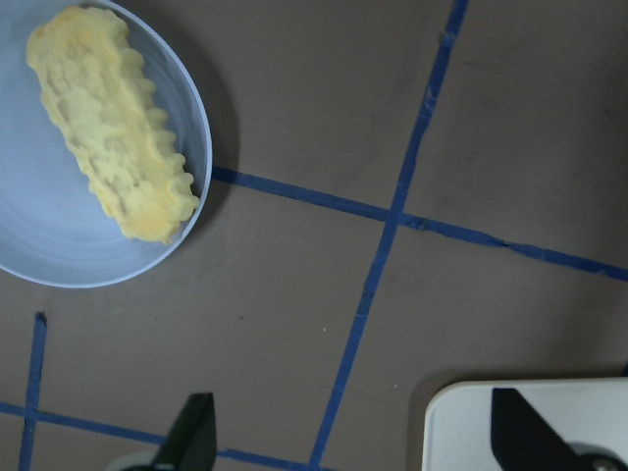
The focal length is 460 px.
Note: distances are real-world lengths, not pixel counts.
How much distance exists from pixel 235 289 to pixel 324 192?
103 mm

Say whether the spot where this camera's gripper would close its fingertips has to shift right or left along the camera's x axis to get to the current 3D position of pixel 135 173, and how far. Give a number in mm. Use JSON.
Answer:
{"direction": "left", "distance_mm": 123}

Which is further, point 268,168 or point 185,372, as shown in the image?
point 185,372

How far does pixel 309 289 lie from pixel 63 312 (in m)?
0.194

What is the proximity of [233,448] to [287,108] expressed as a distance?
28.6 centimetres

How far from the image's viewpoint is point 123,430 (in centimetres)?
38.4

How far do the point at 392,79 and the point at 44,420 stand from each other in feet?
1.280

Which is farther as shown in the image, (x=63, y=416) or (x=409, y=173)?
(x=63, y=416)

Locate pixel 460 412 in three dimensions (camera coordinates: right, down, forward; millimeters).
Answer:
(122, 150, 385)

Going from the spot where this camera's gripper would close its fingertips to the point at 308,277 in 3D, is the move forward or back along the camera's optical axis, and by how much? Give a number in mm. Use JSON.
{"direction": "forward", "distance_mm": 194}

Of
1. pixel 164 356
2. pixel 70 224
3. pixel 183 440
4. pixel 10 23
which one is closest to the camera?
pixel 183 440

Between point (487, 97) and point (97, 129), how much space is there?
261 mm

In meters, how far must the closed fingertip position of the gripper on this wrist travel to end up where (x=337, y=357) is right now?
0.216

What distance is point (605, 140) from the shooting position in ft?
1.094

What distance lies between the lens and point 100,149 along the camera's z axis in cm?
28.2

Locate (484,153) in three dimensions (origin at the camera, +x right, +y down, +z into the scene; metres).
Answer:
(0.123, -0.060, 0.334)

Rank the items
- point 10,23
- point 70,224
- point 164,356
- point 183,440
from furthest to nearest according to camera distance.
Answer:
point 164,356, point 70,224, point 10,23, point 183,440

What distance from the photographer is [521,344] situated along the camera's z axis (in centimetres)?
37.3

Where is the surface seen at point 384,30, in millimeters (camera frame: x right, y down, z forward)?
(46, -140, 311)

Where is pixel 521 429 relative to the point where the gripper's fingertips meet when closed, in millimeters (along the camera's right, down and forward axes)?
(44, -5, -37)

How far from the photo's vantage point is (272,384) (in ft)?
1.234

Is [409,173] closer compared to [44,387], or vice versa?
[409,173]

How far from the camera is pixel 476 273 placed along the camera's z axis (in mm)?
357

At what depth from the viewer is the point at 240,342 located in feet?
1.202

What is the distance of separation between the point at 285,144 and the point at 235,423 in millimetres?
235

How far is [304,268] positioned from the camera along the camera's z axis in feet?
1.155

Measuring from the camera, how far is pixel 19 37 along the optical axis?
0.301 metres
